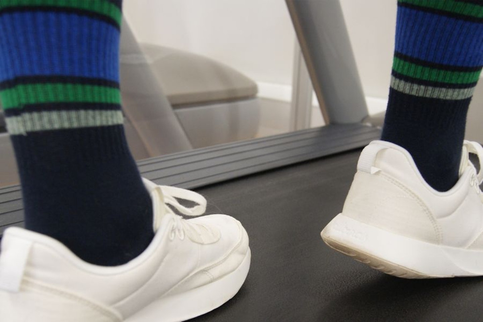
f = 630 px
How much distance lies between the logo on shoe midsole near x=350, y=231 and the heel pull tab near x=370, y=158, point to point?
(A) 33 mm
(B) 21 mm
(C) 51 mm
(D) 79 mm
D
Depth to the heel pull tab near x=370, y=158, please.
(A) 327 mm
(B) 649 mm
B
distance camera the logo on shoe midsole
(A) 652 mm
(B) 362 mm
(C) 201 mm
A
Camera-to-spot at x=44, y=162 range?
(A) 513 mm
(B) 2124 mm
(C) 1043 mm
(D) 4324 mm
A
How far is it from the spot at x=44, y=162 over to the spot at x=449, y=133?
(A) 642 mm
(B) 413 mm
B
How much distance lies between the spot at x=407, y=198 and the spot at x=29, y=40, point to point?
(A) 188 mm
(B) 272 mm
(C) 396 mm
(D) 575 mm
C
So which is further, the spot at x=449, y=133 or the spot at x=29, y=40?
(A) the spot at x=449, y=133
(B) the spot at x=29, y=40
A
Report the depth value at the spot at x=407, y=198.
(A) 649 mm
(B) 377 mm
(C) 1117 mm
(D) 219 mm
A
